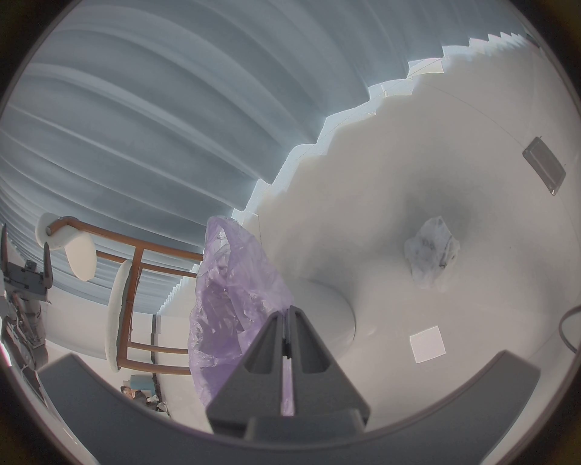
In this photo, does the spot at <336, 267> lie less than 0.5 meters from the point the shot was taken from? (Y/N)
Y

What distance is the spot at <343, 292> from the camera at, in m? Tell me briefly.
Roughly 0.313 meters.

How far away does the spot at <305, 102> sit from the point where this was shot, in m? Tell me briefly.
0.400 meters from the camera.

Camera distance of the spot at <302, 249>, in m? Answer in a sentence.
It's about 0.421 meters away.

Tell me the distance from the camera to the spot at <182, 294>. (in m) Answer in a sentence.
It's 1.131 meters away.

